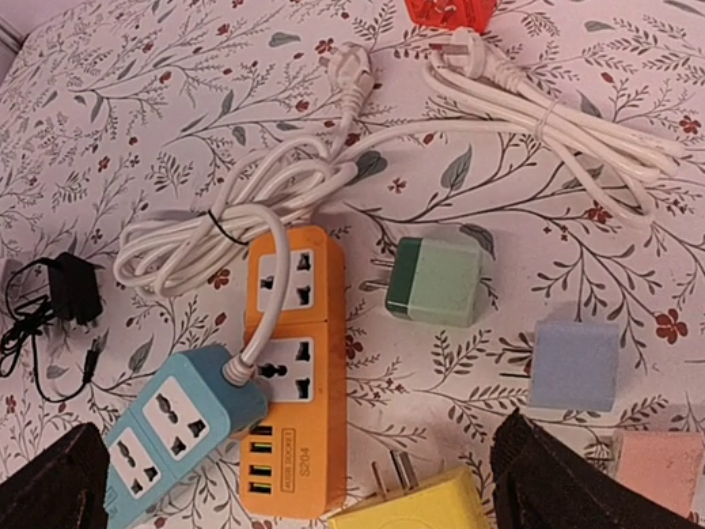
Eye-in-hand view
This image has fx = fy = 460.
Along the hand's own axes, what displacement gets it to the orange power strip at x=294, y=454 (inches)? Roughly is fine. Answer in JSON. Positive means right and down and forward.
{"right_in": 0, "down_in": 4, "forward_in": 3}
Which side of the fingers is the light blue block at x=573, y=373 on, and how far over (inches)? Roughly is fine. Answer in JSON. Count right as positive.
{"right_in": 5}
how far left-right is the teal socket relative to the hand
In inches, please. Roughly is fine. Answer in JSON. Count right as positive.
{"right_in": 3}
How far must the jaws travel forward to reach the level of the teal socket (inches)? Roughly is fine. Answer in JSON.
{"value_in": 5}
